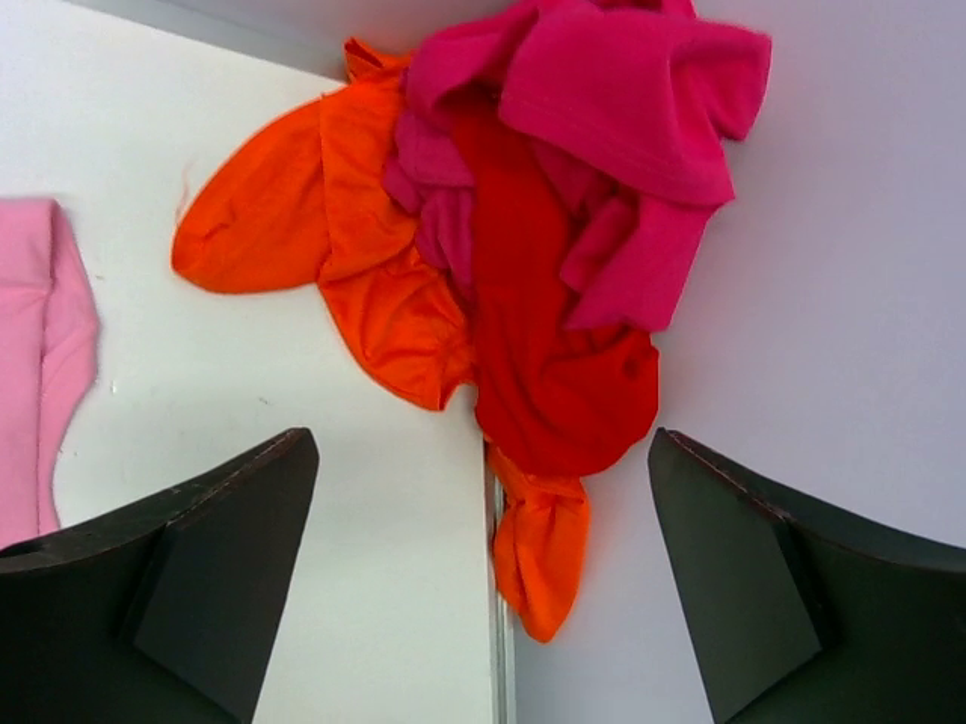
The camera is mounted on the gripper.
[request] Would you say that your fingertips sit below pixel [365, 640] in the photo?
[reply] No.
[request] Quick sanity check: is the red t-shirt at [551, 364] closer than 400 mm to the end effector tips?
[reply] Yes
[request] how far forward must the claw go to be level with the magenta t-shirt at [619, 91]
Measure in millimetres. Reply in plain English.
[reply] Something like 213 mm.
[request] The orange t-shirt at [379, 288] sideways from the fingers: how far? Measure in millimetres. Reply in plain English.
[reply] 75 mm left to line up with the orange t-shirt at [379, 288].
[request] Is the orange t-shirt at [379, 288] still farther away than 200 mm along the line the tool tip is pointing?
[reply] Yes
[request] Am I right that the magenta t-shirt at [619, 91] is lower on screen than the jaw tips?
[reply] No.
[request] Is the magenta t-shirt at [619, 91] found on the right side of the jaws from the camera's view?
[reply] Yes
